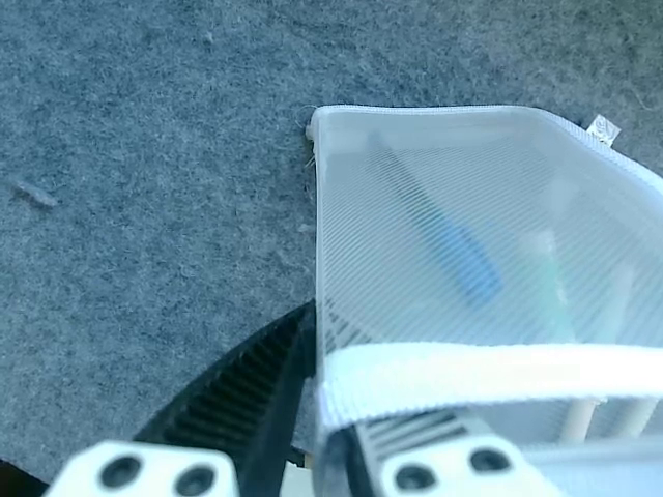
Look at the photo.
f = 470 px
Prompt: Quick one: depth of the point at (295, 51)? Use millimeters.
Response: 278

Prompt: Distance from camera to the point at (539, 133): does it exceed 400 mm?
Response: Nope

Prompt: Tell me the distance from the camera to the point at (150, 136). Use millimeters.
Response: 281

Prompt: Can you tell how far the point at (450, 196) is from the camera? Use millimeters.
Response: 254

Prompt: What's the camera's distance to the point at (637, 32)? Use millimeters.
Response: 280

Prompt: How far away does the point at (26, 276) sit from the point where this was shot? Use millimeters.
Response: 283

